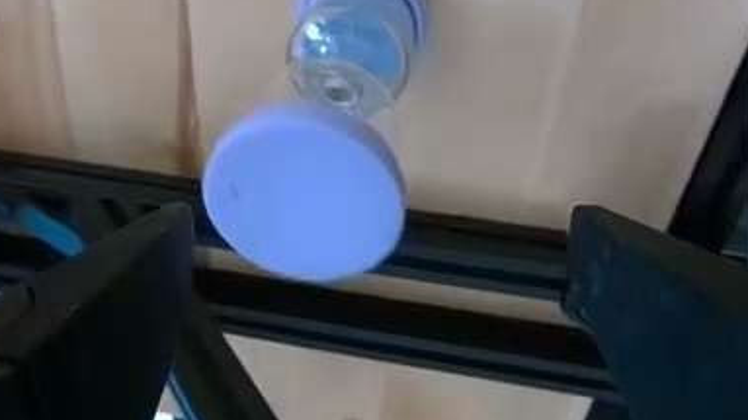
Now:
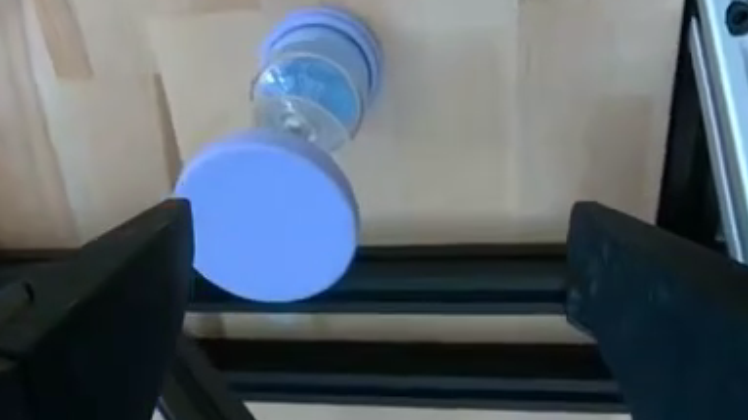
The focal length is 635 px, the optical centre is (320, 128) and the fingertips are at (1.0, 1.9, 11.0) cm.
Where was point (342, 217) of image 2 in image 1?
[392, 210]
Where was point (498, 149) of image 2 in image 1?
[530, 132]
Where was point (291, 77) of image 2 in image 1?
[338, 35]
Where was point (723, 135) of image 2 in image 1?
out of view
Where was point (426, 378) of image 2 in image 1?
[410, 338]
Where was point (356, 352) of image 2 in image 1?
[342, 302]
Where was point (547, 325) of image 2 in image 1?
[538, 305]
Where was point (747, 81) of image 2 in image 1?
out of view
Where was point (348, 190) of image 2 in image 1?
[402, 181]
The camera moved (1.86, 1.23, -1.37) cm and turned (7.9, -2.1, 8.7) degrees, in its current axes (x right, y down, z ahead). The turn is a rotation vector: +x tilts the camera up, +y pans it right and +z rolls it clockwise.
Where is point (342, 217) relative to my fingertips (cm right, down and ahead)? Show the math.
In image 1: (392, 210)
Lens distortion: small
Without the rotation = (392, 210) rotated by (-7.9, 2.1, -8.7) degrees = (437, 287)
Parallax in x = 437 - 342 = 95 px
Pixels from centre = 437 - 320 = 117 px
Depth = (focal length * move right - pixels from centre * move ahead) / parallax = (635 * 1.86 - 117 * (-1.37)) / 95 = (1181.1 - (-160.29)) / 95 = 1341.39 / 95 = 14.1 cm
Right of the camera = (x - centre x) * depth / focal length = (342 - 320) * 14.1 / 635 = 0.5 cm
Down from the camera = (y - centre y) * depth / focal length = (217 - 128) * 14.1 / 635 = 2.0 cm
Offset = (right, down, depth) - fingertips = (0.5, 2.0, 14.1) - (1.0, 1.9, 11.0) = (-0.5, 0.1, 3.1) cm
Between the fingers? no
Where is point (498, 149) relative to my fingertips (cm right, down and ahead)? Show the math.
In image 1: (530, 132)
Lens distortion: small
Without the rotation = (530, 132) rotated by (-7.9, 2.1, -8.7) degrees = (563, 186)
Parallax in x = 563 - 498 = 65 px
Pixels from centre = 563 - 320 = 243 px
Depth = (focal length * move right - pixels from centre * move ahead) / parallax = (635 * 1.86 - 243 * (-1.37)) / 65 = (1181.1 - (-332.91)) / 65 = 1514.01 / 65 = 23.3 cm
Right of the camera = (x - centre x) * depth / focal length = (498 - 320) * 23.3 / 635 = 6.5 cm
Down from the camera = (y - centre y) * depth / focal length = (149 - 128) * 23.3 / 635 = 0.8 cm
Offset = (right, down, depth) - fingertips = (6.5, 0.8, 23.3) - (1.0, 1.9, 11.0) = (5.5, -1.1, 12.3) cm
Between the fingers? no
